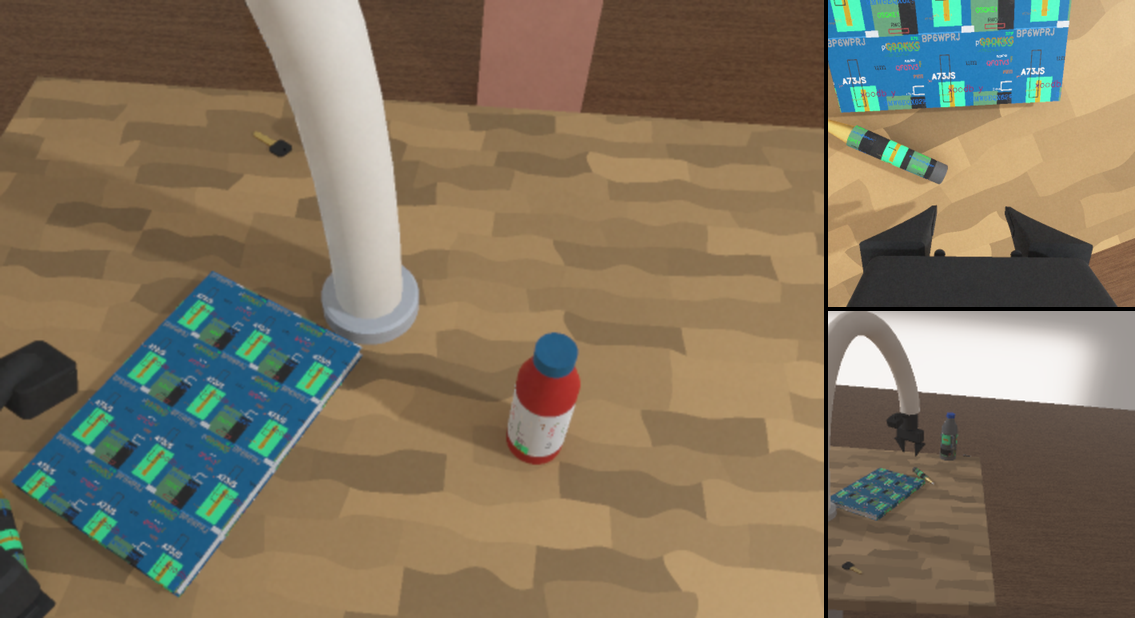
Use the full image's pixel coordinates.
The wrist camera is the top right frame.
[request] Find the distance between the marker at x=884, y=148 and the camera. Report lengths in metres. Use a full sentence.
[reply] From the viewpoint of this photo, the marker at x=884, y=148 is 0.17 metres away.
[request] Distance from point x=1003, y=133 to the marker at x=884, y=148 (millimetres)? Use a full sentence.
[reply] The estimated distance from point x=1003, y=133 to the marker at x=884, y=148 is 102 millimetres.
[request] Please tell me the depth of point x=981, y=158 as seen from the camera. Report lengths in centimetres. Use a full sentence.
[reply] The z-distance from the camera to point x=981, y=158 is 20 centimetres.
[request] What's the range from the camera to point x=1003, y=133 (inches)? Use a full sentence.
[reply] The camera sees point x=1003, y=133 at a depth of 8 inches.
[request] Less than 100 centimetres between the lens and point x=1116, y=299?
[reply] no
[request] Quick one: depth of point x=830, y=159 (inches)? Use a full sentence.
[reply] The depth of point x=830, y=159 is 7 inches.
